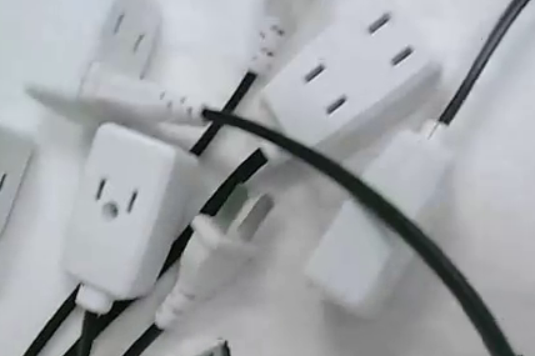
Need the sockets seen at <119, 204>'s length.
approximately 4.7 cm

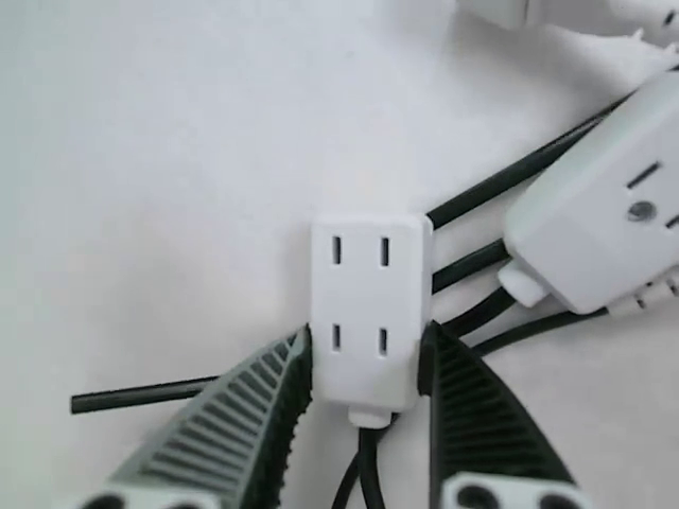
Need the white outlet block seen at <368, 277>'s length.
approximately 5.6 cm

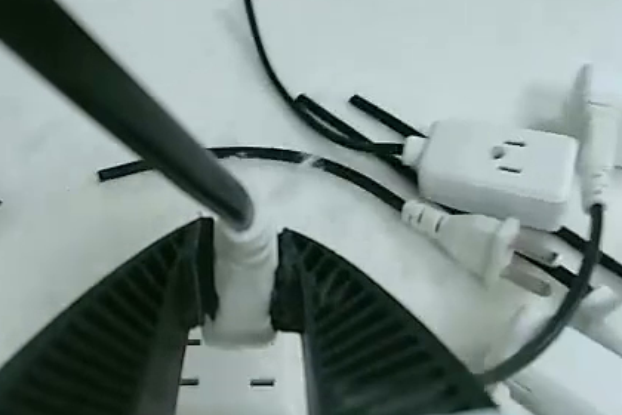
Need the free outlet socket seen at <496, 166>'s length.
approximately 5.6 cm

